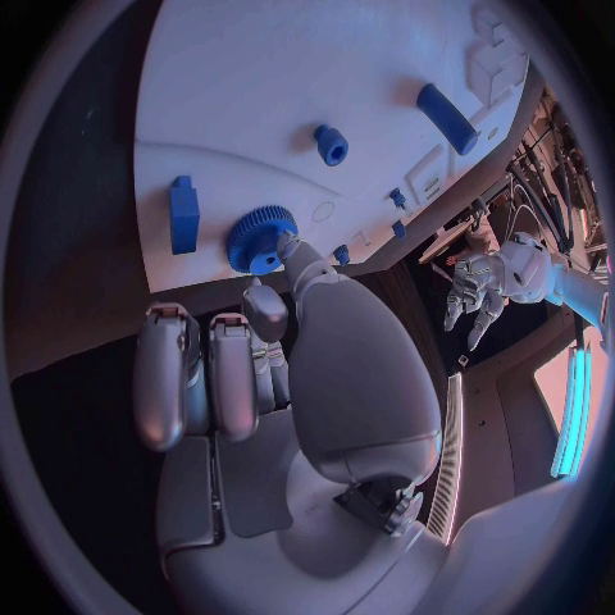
(1) Pick the nearer of the spot at <393, 168> and the blue block at pixel <185, 213>.
Solution: the blue block at pixel <185, 213>
(2) Say which is nearer to the lens: the spot at <313, 124> or the gear at pixel <260, 236>.
Solution: the spot at <313, 124>
(3) What's the range from the camera to the spot at <338, 201>? Use centimeters.
Solution: 15.2 cm
(4) the spot at <333, 222> or the spot at <197, 267> nearer to camera
Solution: the spot at <197, 267>
(5) Distance of the spot at <445, 183> from camera < 10 cm?
Solution: no
